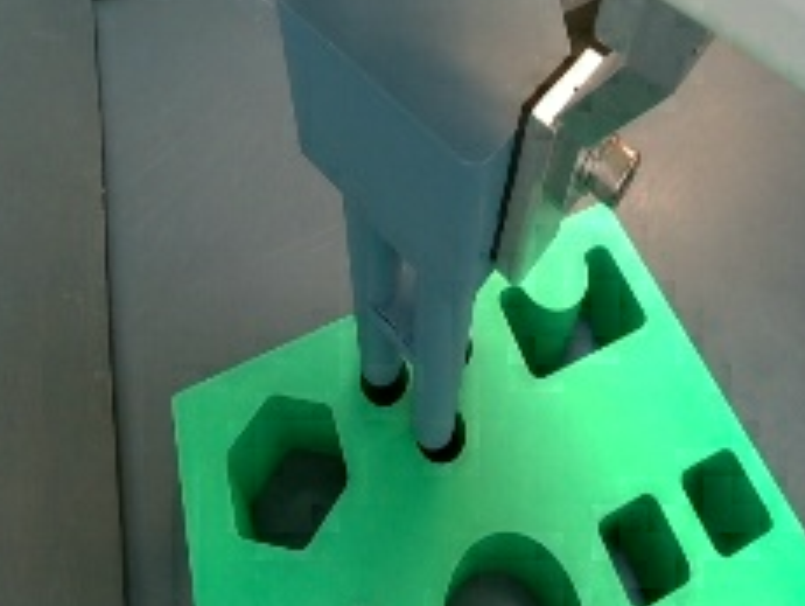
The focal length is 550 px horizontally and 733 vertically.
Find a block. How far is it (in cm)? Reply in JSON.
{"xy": [607, 471], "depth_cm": 22.8}
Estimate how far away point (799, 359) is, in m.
0.301
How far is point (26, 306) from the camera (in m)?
0.283
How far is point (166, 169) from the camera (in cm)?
38.2
